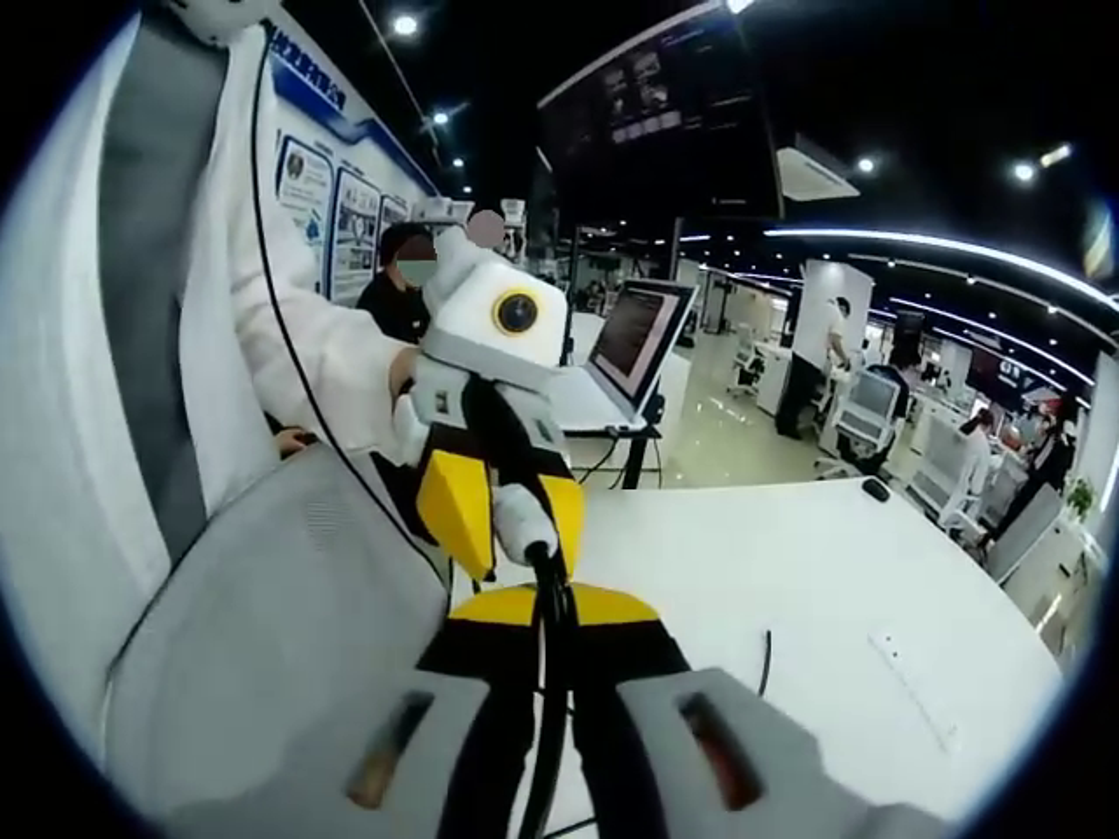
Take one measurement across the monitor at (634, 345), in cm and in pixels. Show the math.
Physical size ≈ 22.9 cm
Opposite edges: (612, 391), (665, 282)
Apparent size = sqrt((665 - 612)^2 + (391 - 282)^2) = 121 px
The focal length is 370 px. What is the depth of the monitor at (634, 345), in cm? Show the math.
Depth = focal length * physical size / apparent size = 370 * 22.9 / 121 = 70.0 cm
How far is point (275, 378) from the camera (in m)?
0.234
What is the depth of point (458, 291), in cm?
18.5
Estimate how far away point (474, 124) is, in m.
2.786
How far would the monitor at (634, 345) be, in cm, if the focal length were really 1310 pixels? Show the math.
Depth = focal length * physical size / apparent size = 1310 * 22.9 / 121 = 247.9 cm
